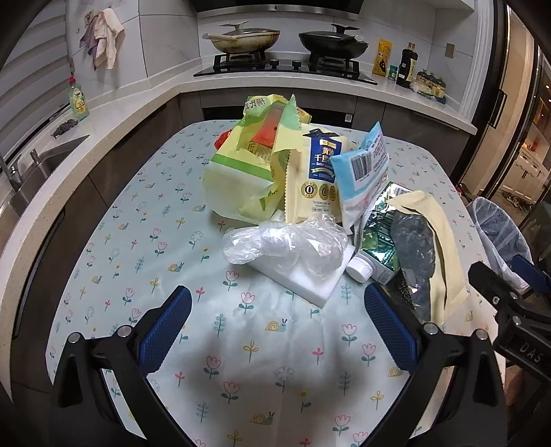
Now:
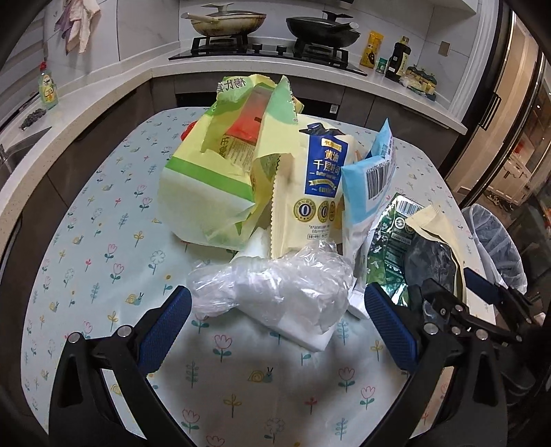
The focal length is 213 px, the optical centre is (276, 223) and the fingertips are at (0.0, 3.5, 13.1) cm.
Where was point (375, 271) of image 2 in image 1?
[369, 240]
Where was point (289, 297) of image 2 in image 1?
[299, 248]
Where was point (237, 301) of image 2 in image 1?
[261, 249]
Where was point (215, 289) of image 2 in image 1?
[246, 241]
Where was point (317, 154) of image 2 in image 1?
[317, 150]
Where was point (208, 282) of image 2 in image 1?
[241, 237]
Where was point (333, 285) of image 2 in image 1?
[330, 240]
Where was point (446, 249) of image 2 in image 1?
[422, 218]
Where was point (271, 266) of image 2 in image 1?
[286, 226]
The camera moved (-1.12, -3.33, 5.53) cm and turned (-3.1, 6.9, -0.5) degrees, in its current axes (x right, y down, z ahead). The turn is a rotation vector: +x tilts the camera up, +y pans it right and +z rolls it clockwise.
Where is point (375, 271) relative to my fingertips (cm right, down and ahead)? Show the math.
In image 1: (369, 240)
Lens distortion: too large to triangulate
Depth ≈ 15.8 cm
Right of the camera ≈ 8.1 cm
Down from the camera ≈ 4.0 cm
From the fingertips = (right, down, depth) − fingertips = (8.1, 4.0, 15.8) − (0.0, 3.5, 13.1) = (8.1, 0.5, 2.7) cm
Between the fingers? no
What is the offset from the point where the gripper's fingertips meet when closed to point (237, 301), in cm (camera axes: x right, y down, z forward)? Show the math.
In image 1: (261, 249)
Lens distortion: small
With the camera's turn undone = (261, 249) rotated by (3.1, -6.9, 0.5) degrees = (235, 237)
Parallax in y = 237 − 301 = -64 px
Pixels from centre = 237 − 223 = 14 px
Depth = (focal length × move down − pixels from centre × move ahead) / parallax = (213 × (-3.33) − 14 × 5.53) / (-64) = (-709.29 − 77.42) / (-64) = -786.71 / (-64) = 12.3 cm
Right of the camera ≈ -2.4 cm
Down from the camera ≈ 4.8 cm
From the fingertips = (right, down, depth) − fingertips = (-2.4, 4.8, 12.3) − (0.0, 3.5, 13.1) = (-2.4, 1.3, -0.8) cm
Between the fingers? maybe
